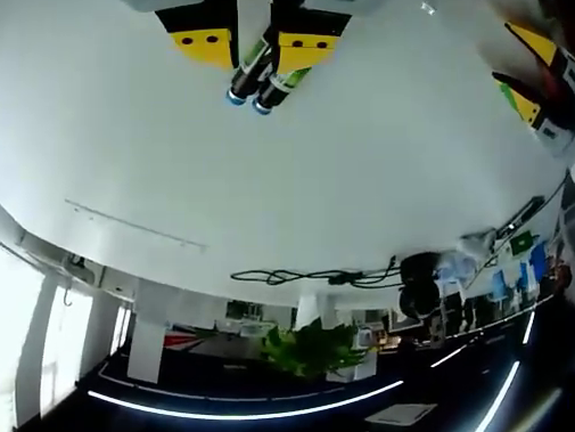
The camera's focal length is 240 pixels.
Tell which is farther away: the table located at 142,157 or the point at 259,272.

The point at 259,272 is further.

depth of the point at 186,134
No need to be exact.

The camera is 19 centimeters from the point at 186,134.

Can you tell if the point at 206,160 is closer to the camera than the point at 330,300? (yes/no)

Yes.

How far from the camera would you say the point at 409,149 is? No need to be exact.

Maybe 20 centimeters.

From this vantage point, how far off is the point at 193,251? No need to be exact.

Around 46 centimeters.

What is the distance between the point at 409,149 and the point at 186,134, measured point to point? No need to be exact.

It's about 21 centimeters.

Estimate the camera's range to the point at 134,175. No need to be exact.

It's roughly 24 centimeters from the lens.

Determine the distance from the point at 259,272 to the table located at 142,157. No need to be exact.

Just about 41 centimeters.

